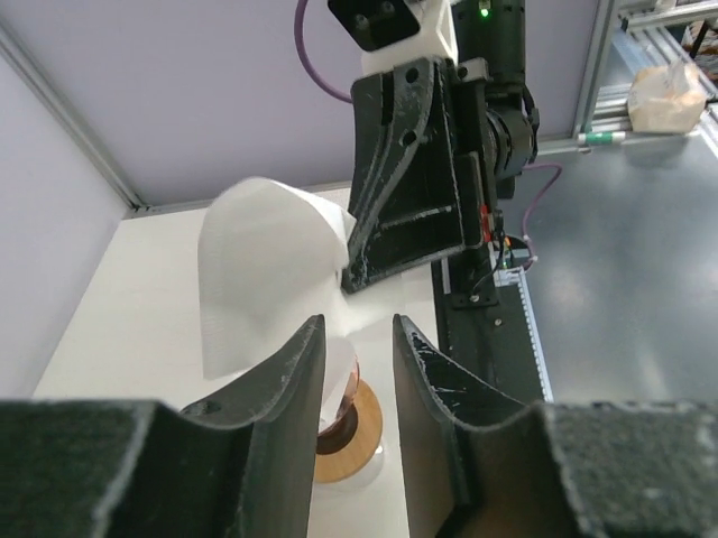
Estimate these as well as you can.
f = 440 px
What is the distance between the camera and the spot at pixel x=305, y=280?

Roughly 0.175 metres from the viewpoint.

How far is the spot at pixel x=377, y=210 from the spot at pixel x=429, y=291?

Estimated: 0.532 metres.

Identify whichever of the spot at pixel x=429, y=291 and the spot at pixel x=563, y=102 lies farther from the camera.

The spot at pixel x=563, y=102 is the farther one.

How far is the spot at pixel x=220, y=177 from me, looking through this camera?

It's about 1.015 metres away.

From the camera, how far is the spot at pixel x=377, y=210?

I'd say 0.207 metres.

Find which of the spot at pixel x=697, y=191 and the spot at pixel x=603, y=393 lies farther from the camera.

It's the spot at pixel x=697, y=191.

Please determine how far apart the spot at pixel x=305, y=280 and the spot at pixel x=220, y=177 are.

They're about 0.922 metres apart.

